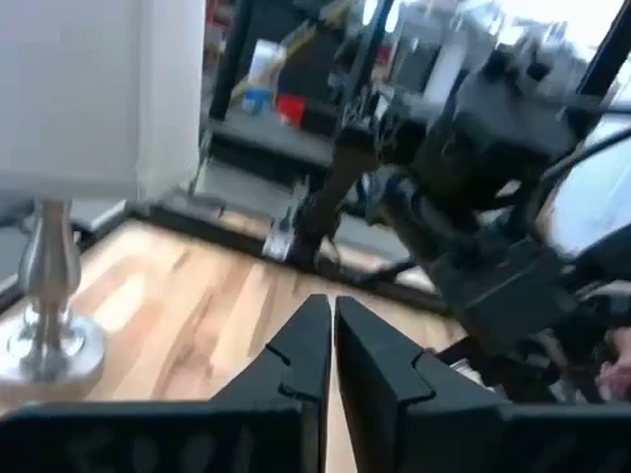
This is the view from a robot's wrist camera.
Would you say pixel [47, 108] sits under 30 inches away from the camera? Answer: Yes
Looking at this photo, what's the depth of pixel [162, 394]? No need to be exact. Answer: ~18 inches
Pixel [385, 300] closer than 20 inches to the lens? Answer: No
Which has more distance from the camera: pixel [95, 350] or pixel [179, 103]? Answer: Pixel [95, 350]
Please compare pixel [7, 87] and pixel [166, 335] and say which is nearer to the camera. Answer: Pixel [7, 87]
